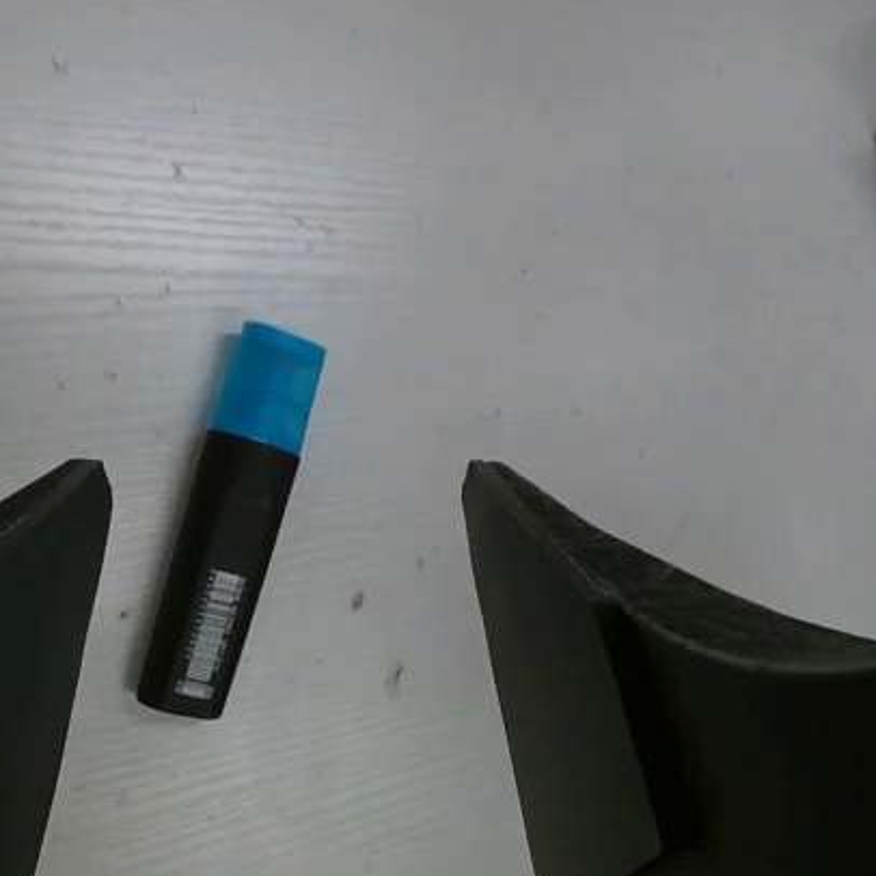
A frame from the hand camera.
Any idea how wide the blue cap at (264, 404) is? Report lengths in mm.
Approximately 25 mm
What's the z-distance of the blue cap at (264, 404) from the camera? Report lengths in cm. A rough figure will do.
Approximately 23 cm
